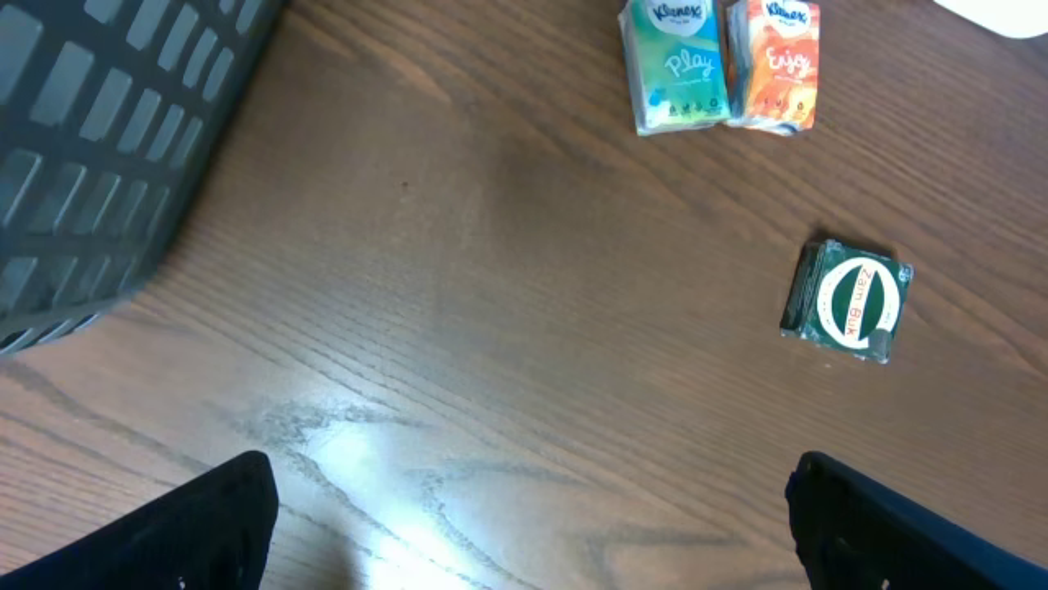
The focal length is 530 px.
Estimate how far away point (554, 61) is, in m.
0.322
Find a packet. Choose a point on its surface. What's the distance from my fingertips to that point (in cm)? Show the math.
Where the fingertips would meet: pixel (523, 484), depth ≈ 9.5 cm
Packet: pixel (672, 30), depth ≈ 29.9 cm
Ahead = object depth − fingertip depth = 29.9 − 9.5 = 20.4 cm
Right of the fingertips ≈ 8.2 cm
Down from the fingertips ≈ -18.4 cm
Straight-line distance = √(ahead² + right² + down²) = √(20.4² + 8.2² + (-18.4)²) = 28.7 cm
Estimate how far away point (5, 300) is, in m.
0.180
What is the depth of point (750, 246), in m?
0.341
